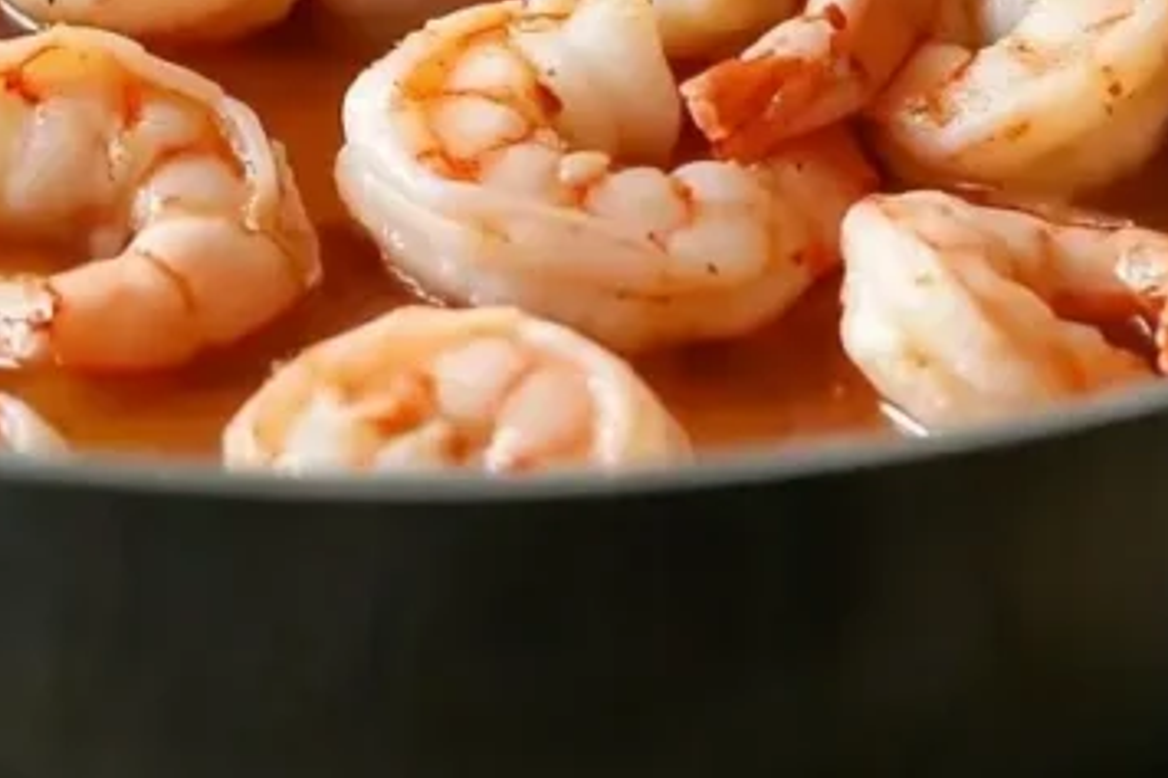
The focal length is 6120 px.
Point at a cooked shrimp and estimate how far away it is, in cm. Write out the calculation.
Pixel: (579, 175)
Edges: (342, 100), (834, 264)
Apparent size = √((834 − 342)² + (264 − 100)²) = 519 px
Physical size ≈ 5.2 cm
Distance from the camera = focal length × physical size / apparent size = 6120 × 5.2 / 519 = 61.3 cm
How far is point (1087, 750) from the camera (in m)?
0.526
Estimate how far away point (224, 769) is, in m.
0.512
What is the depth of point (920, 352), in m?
0.595
